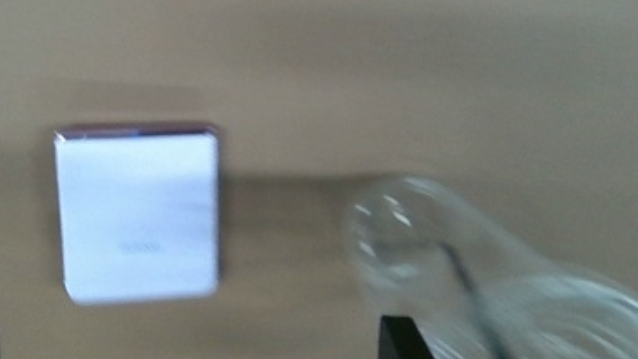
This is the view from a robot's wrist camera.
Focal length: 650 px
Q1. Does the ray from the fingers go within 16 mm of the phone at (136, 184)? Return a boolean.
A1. false

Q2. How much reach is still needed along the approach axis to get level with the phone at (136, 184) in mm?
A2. 153 mm

